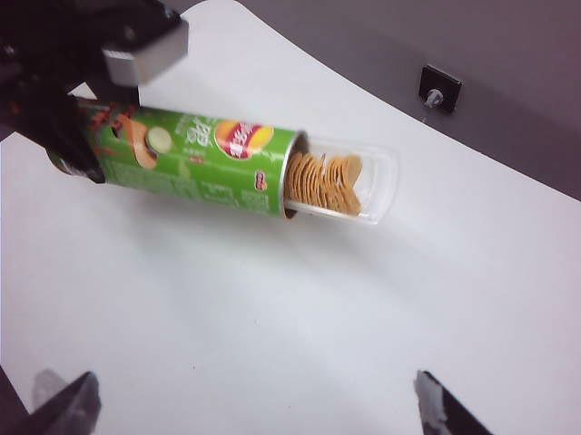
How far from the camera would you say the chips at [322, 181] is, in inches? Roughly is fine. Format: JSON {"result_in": 10}
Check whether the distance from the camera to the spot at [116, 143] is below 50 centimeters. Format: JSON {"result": true}
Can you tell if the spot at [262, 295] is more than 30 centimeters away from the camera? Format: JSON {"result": true}
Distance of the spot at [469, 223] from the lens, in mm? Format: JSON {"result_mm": 379}
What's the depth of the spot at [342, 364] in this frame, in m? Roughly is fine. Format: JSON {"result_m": 0.33}
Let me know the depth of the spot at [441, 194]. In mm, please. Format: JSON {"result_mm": 397}
